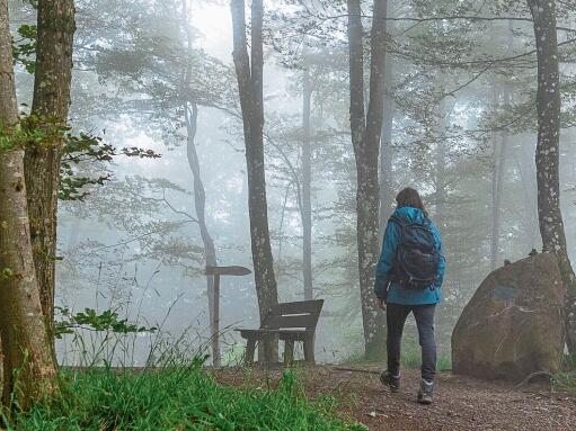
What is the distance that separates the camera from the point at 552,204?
883 centimetres

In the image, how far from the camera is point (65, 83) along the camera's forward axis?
393 cm

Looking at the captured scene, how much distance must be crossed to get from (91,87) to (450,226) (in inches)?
901

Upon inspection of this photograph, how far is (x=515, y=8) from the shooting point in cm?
1120

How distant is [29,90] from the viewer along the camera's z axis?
2639 centimetres

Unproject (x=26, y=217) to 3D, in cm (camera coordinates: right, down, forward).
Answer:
(-144, 1, 326)

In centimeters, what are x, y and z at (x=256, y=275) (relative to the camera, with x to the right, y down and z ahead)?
(-63, 122, 1176)

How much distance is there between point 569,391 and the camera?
6.82 m

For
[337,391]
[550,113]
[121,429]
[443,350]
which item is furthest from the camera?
[443,350]

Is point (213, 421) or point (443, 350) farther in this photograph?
point (443, 350)

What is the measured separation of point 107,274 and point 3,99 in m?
29.2

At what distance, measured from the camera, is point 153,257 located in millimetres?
22359

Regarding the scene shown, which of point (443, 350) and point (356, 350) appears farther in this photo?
point (356, 350)

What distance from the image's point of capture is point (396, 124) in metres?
31.1

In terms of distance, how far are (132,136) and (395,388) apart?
49.7 metres

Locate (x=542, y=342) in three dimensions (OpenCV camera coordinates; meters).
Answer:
(3.31, 1.65, 7.33)

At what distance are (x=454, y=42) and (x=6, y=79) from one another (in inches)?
377

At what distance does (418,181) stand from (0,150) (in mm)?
21971

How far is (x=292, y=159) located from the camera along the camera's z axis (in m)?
44.9

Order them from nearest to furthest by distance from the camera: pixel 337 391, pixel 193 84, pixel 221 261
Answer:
pixel 337 391 → pixel 193 84 → pixel 221 261

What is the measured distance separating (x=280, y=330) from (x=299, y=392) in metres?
4.79

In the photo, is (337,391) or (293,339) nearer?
(337,391)

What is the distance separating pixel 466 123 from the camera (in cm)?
3648
